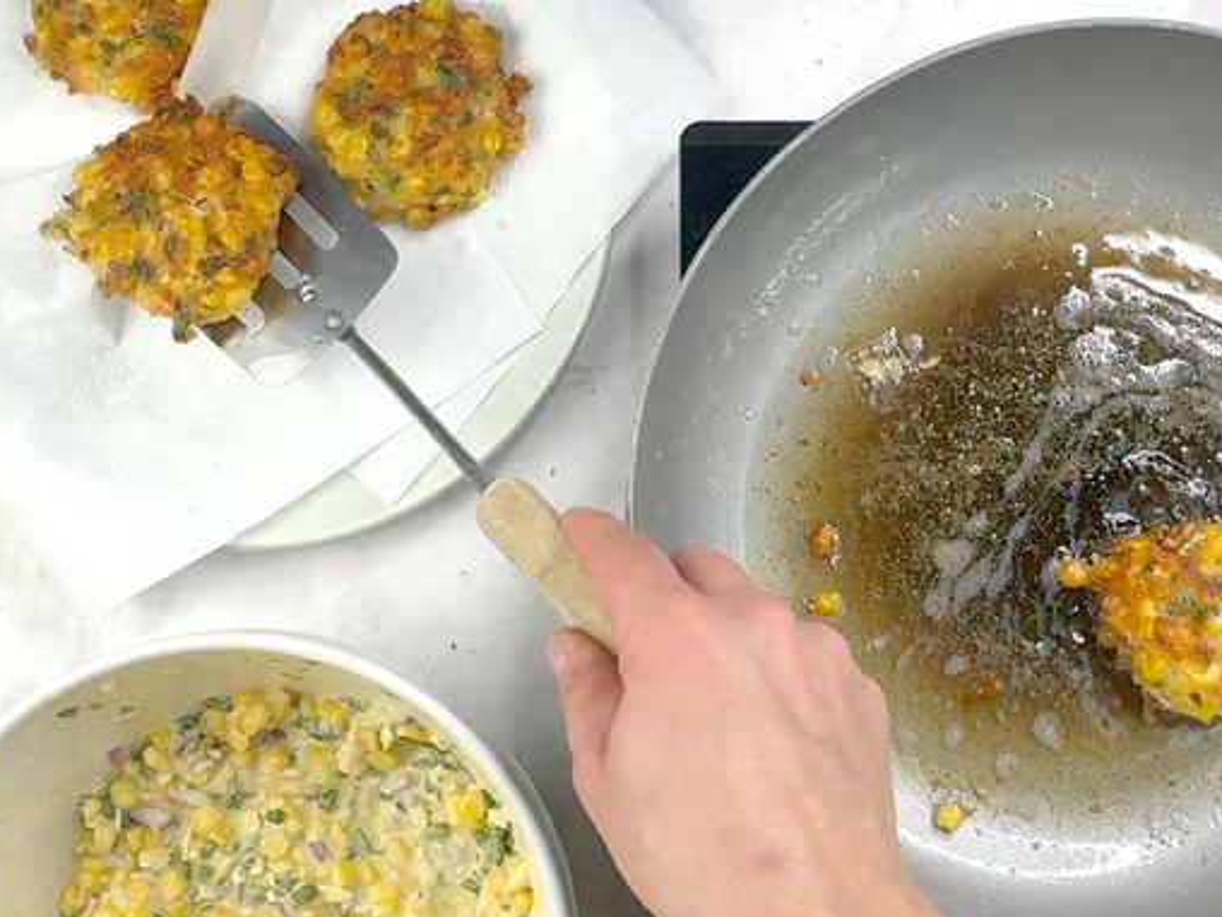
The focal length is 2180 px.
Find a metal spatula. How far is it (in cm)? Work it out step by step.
Location: (328, 316)
Endpoints: (232, 109), (612, 648)
Apparent size = sqrt((612 - 232)**2 + (648 - 109)**2) = 659 px
Actual size ~ 21.4 cm
Depth = focal length * actual size / apparent size = 2180 * 21.4 / 659 = 70.8 cm
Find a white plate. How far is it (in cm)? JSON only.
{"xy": [345, 489], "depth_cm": 72.3}
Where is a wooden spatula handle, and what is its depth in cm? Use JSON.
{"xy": [578, 610], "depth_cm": 58.4}
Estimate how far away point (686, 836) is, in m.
0.549
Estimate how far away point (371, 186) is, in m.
0.707
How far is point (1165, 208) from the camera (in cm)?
73.9
